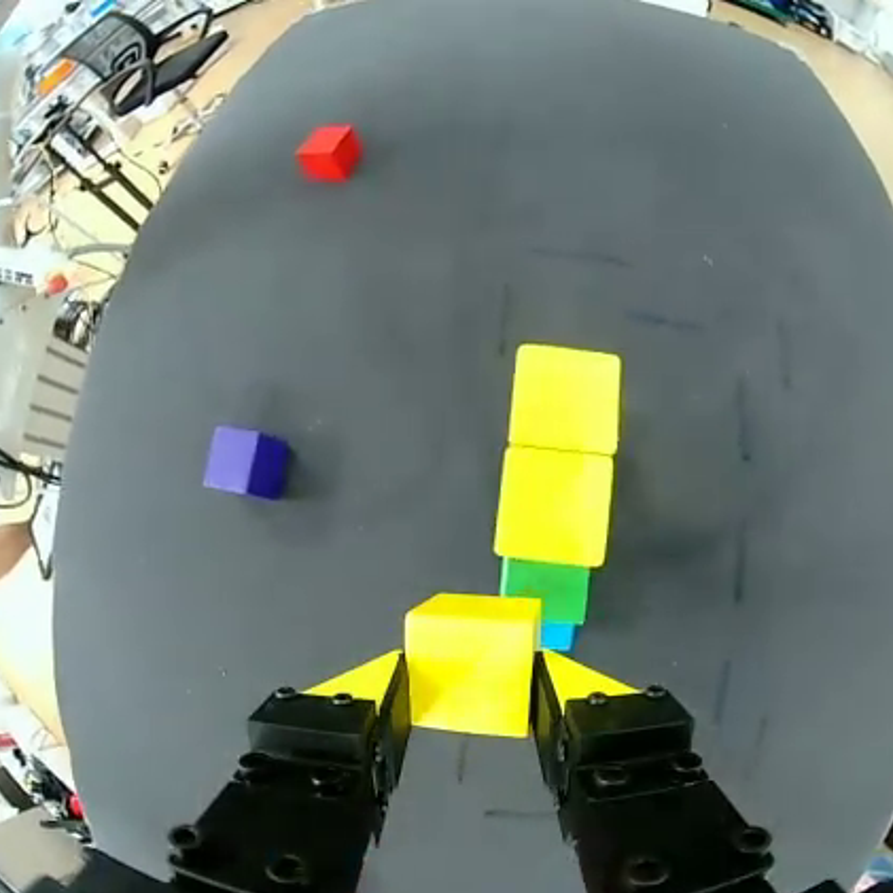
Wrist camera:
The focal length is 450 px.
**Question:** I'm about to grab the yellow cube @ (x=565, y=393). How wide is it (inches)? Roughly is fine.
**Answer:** Somewhere near 1 in.

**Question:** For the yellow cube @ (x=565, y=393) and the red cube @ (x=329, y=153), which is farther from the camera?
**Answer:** My answer is the red cube.

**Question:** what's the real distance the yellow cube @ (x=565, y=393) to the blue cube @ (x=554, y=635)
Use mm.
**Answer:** They're about 97 mm apart.

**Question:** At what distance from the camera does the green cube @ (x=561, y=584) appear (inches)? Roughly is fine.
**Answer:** 6 in or so.

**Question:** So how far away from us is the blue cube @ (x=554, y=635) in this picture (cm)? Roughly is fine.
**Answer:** The blue cube @ (x=554, y=635) sits about 17 cm away.

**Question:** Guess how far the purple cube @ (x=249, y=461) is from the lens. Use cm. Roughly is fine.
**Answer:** About 19 cm from the camera.

